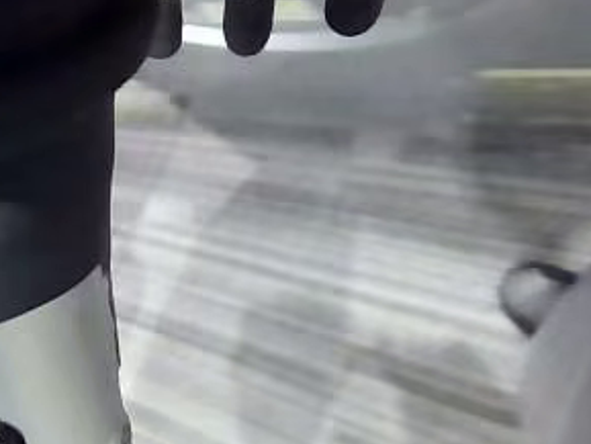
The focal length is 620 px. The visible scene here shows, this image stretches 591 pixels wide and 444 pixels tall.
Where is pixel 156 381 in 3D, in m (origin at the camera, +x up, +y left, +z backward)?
(-0.184, 0.161, -0.704)

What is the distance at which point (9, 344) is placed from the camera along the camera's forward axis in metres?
0.058

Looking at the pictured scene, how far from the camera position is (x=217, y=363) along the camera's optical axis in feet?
2.227

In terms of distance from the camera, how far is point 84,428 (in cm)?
6.8

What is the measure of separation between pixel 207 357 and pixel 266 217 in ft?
0.552

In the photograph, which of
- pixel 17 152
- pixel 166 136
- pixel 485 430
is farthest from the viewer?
pixel 166 136

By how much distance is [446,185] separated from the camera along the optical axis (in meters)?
0.624

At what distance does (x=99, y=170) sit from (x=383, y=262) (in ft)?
1.906

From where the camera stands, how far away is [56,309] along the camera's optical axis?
60 mm

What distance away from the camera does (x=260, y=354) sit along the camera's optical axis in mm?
664

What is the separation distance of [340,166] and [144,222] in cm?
24.9

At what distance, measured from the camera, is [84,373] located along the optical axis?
0.217ft

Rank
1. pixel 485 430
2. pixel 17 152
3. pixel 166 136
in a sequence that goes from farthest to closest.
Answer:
1. pixel 166 136
2. pixel 485 430
3. pixel 17 152

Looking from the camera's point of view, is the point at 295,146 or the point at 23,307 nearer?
the point at 23,307

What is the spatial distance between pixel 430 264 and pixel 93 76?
0.582 metres

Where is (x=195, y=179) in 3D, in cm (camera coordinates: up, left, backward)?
(5.2, 11.9, -71.9)

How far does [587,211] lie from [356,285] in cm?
20.8

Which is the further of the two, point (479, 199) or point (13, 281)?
point (479, 199)

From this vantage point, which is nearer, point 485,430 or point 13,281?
point 13,281

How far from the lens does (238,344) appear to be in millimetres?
675

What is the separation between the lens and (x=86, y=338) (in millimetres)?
65

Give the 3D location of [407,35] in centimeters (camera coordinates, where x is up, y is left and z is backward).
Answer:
(13.0, -7.6, -44.2)

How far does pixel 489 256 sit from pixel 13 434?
1.876 ft
